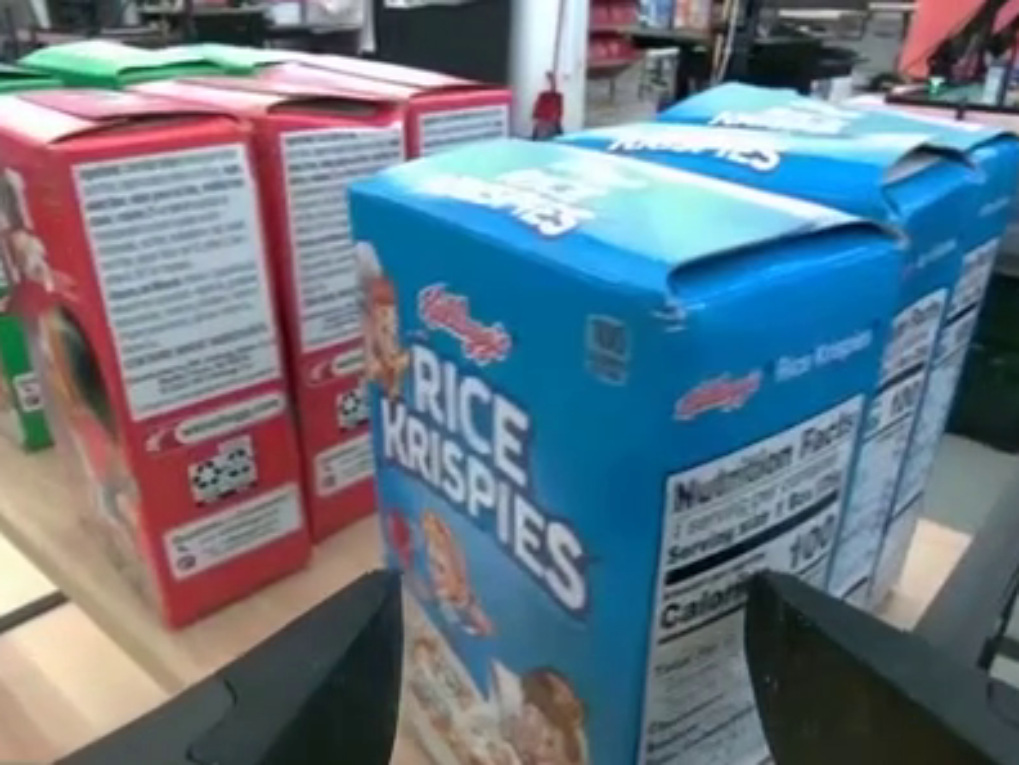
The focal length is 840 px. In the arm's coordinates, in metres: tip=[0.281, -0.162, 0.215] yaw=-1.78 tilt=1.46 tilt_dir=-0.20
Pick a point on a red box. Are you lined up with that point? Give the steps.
Red box: pixel (322, 127)
Spot straight below the gripper: (585, 608)
Offset right in the picture ≈ -0.055 m
Offset up in the picture ≈ 0.130 m
Picture right, in the arm's axes = (cos(yaw), sin(yaw)) = (cos(-1.78), sin(-1.78)) = (-0.208, -0.978)
Picture up, in the arm's axes = (-sin(yaw), cos(yaw)) = (0.978, -0.208)
Move = offset right × picture right + offset up × picture up = -0.055 × (-0.208, -0.978) + 0.130 × (0.978, -0.208) = (0.139, 0.027) m
Target = tip + move = (0.281, -0.162) + (0.139, 0.027) = (0.420, -0.135) m
Length of the move = √(0.139² + 0.027²) = 0.142 m
Lined up (within 0.02 m)? 0.142 ≥ 0.02, so no
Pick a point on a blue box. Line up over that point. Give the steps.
Blue box: pixel (739, 153)
Spot straight below the gripper: (585, 608)
Offset right in the picture ≈ 0.029 m
Offset up in the picture ≈ 0.059 m
Picture right, in the arm's axes = (cos(yaw), sin(yaw)) = (cos(-1.78), sin(-1.78)) = (-0.208, -0.978)
Picture up, in the arm's axes = (-sin(yaw), cos(yaw)) = (0.978, -0.208)
Move = offset right × picture right + offset up × picture up = 0.029 × (-0.208, -0.978) + 0.059 × (0.978, -0.208) = (0.052, -0.041) m
Target = tip + move = (0.281, -0.162) + (0.052, -0.041) = (0.333, -0.203) m
Length of the move = √(0.052² + (-0.041)²) = 0.066 m
Lined up to begin with (within 0.02 m)? 0.066 ≥ 0.02, so no
